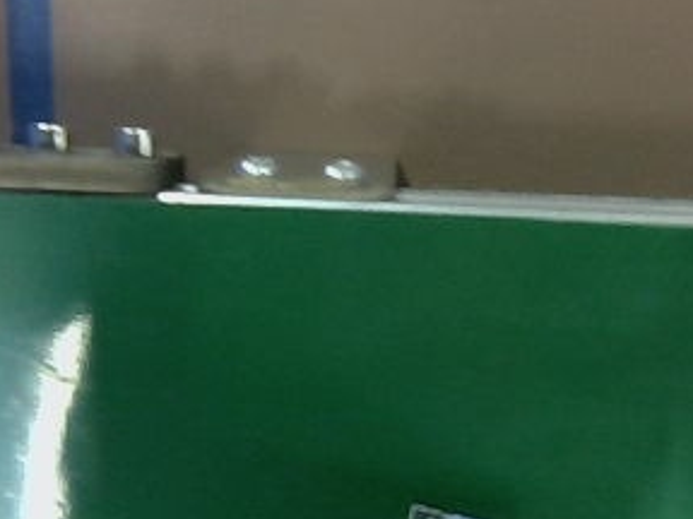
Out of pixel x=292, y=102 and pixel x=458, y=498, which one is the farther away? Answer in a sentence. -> Comparing pixel x=292, y=102 with pixel x=458, y=498, the object at greater depth is pixel x=292, y=102.
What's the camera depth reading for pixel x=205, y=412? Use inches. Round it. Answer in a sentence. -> The range from the camera to pixel x=205, y=412 is 8 inches.
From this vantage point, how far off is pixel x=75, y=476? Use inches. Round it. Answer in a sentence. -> The distance from the camera to pixel x=75, y=476 is 8 inches.
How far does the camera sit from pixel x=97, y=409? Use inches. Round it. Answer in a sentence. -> The estimated depth of pixel x=97, y=409 from the camera is 8 inches.
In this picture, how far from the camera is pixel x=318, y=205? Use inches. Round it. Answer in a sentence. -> Pixel x=318, y=205 lies at roughly 7 inches from the camera.
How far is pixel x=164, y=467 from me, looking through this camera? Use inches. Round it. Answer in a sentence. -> The photo places pixel x=164, y=467 at a depth of 8 inches.
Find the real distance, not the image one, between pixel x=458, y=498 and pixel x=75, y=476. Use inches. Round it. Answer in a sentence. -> Taking depth into account, pixel x=458, y=498 and pixel x=75, y=476 are 3 inches apart.
